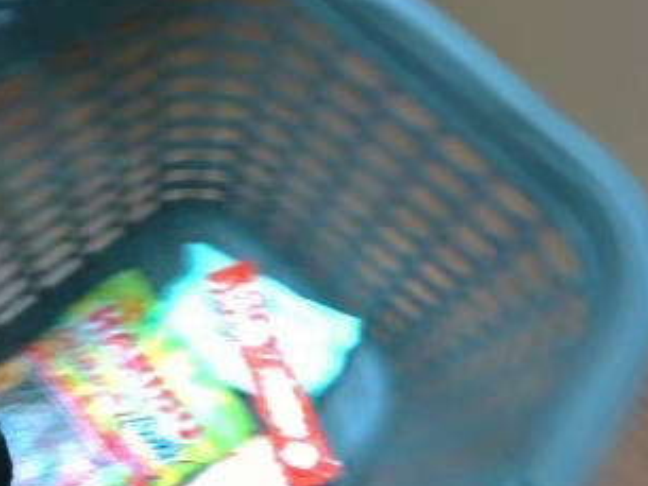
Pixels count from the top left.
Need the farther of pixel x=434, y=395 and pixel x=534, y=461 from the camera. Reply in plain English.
Out of pixel x=434, y=395 and pixel x=534, y=461, the one further from the camera is pixel x=434, y=395.
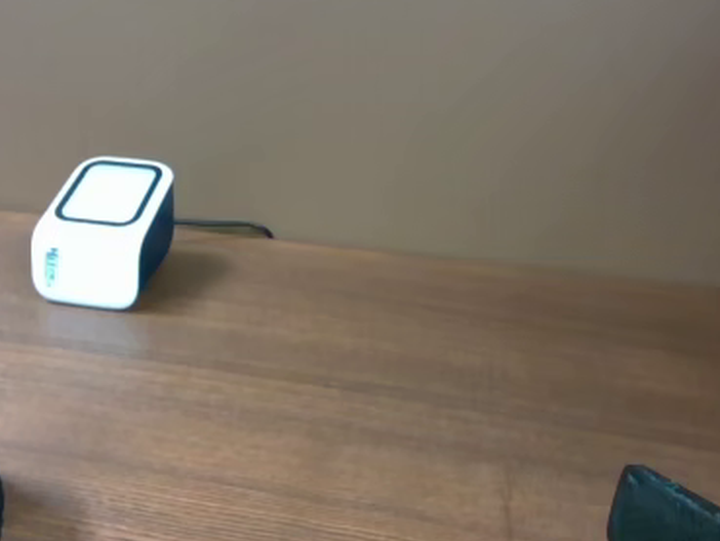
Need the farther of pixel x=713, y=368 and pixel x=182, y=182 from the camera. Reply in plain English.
Out of pixel x=713, y=368 and pixel x=182, y=182, the one further from the camera is pixel x=182, y=182.
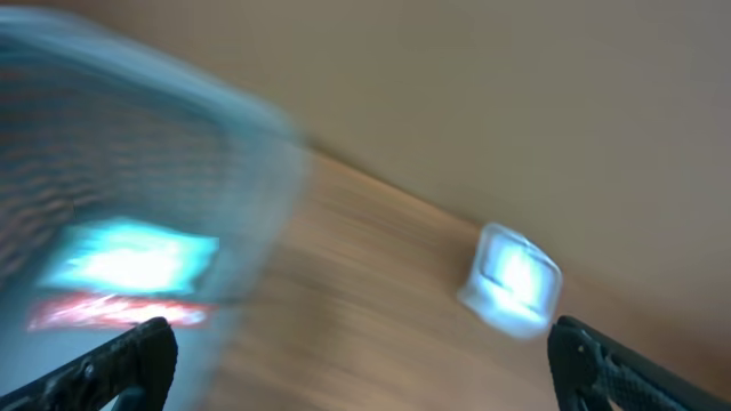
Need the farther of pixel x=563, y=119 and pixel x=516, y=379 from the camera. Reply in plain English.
Out of pixel x=563, y=119 and pixel x=516, y=379, the one further from the camera is pixel x=516, y=379.
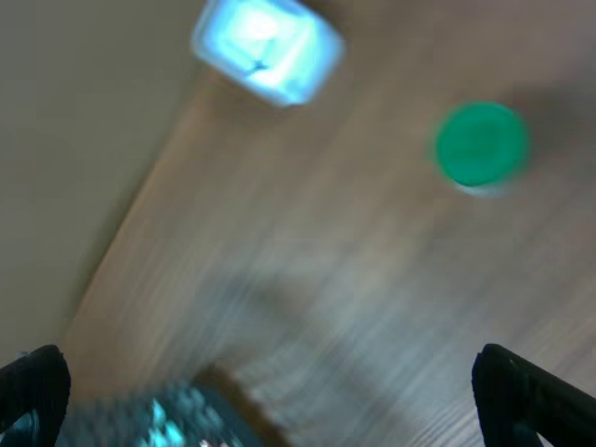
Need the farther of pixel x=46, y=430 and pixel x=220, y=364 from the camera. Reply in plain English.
Out of pixel x=46, y=430 and pixel x=220, y=364, the one further from the camera is pixel x=220, y=364.
